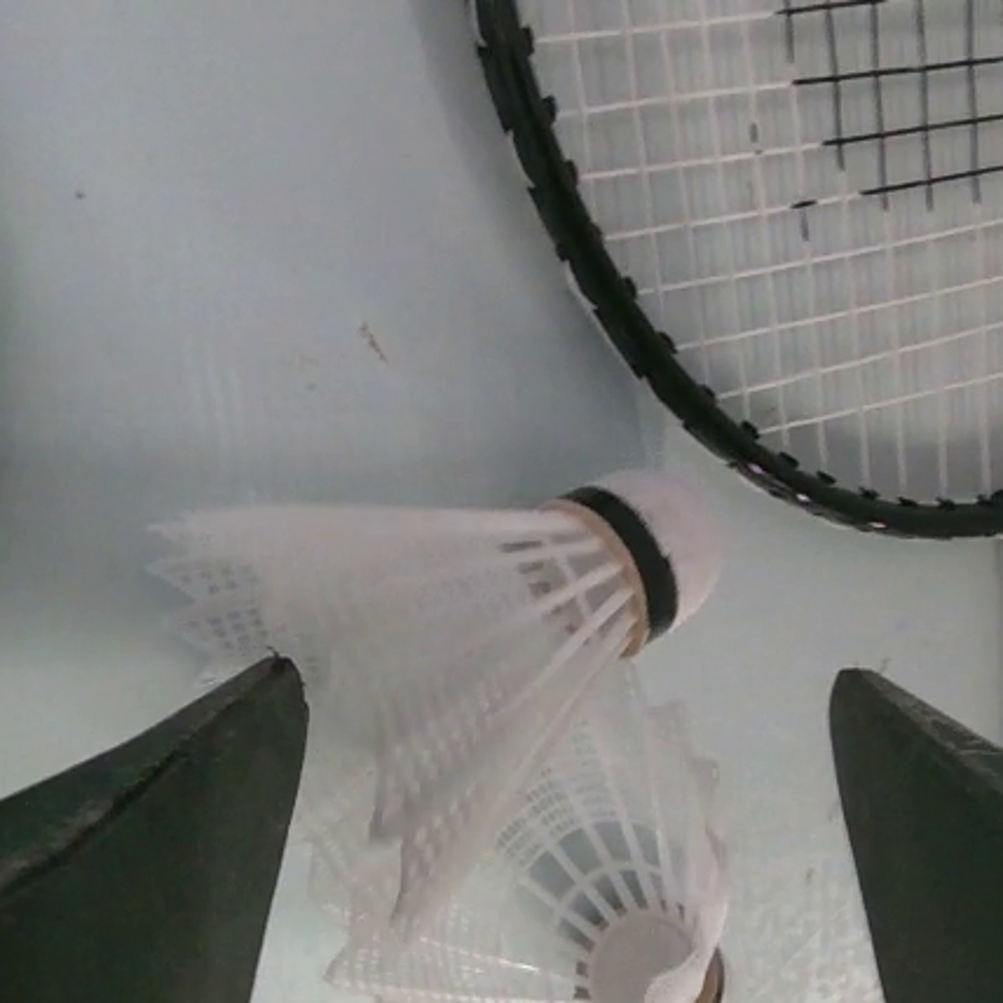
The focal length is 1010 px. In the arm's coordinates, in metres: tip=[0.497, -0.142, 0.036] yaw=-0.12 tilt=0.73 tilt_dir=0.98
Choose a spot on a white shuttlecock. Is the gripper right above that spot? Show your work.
White shuttlecock: pixel (558, 973)
Spot straight below the gripper: (559, 684)
Offset right in the picture ≈ 0.002 m
Offset up in the picture ≈ -0.055 m
Picture right, in the arm's axes = (cos(yaw), sin(yaw)) = (cos(-0.12), sin(-0.12)) = (0.993, -0.120)
Picture up, in the arm's axes = (-sin(yaw), cos(yaw)) = (0.120, 0.993)
Move = offset right · picture right + offset up · picture up = 0.002 · (0.993, -0.120) + (-0.055) · (0.120, 0.993) = (-0.005, -0.055) m
New position = tip + move = (0.497, -0.142) + (-0.005, -0.055) = (0.492, -0.197) m
Distance to move = √((-0.005)² + (-0.055)²) = 0.055 m
Lined up (within 0.02 m)? 0.055 ≥ 0.02, so no
